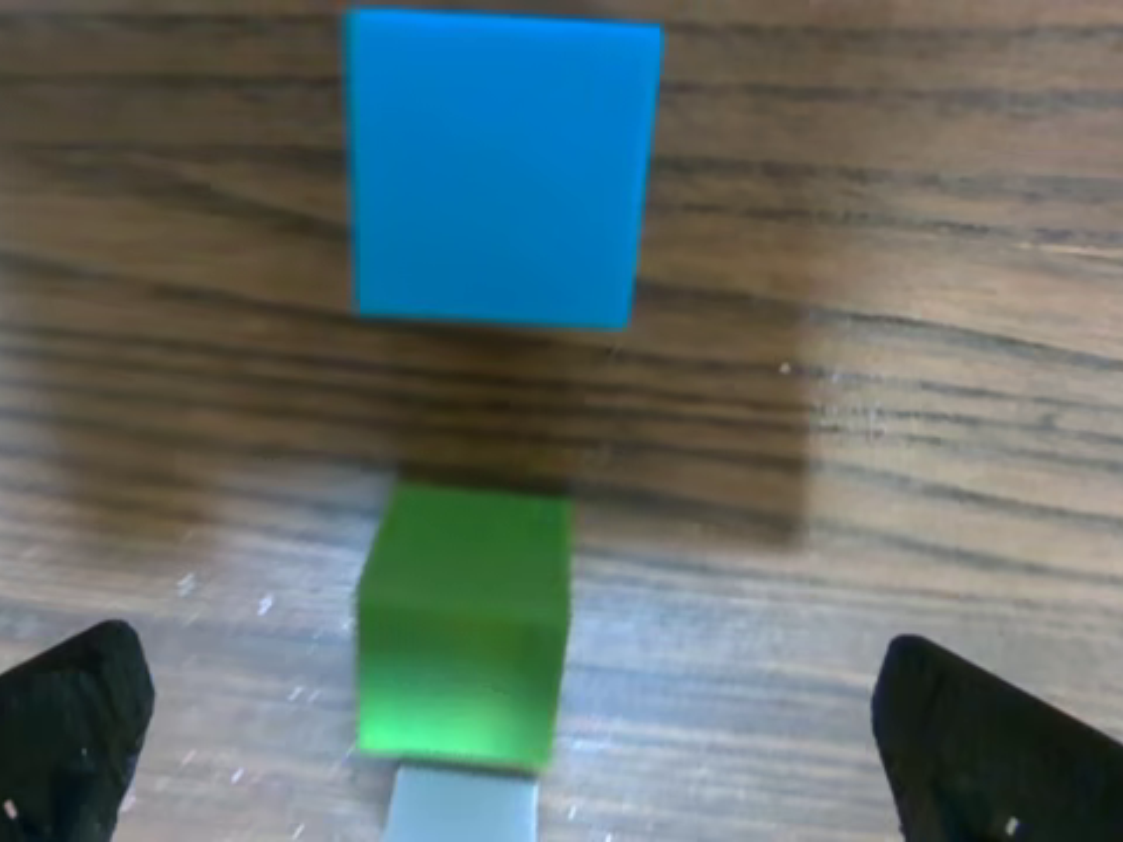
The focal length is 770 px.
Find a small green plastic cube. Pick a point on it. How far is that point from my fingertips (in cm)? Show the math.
Where the fingertips would meet: at (509, 664), depth ≈ 9.9 cm
Small green plastic cube: at (466, 618), depth ≈ 9.1 cm
Ahead = object depth − fingertip depth = 9.1 − 9.9 = -0.8 cm
Right of the fingertips ≈ -0.5 cm
Down from the fingertips ≈ -0.8 cm
Total distance = √(ahead² + right² + down²) = √((-0.8)² + (-0.5)² + (-0.8)²) = 1.2 cm
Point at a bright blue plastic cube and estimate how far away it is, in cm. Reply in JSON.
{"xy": [504, 169], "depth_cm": 6.9}
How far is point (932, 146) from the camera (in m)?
0.09
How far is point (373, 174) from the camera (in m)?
0.07
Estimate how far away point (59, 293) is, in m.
0.10
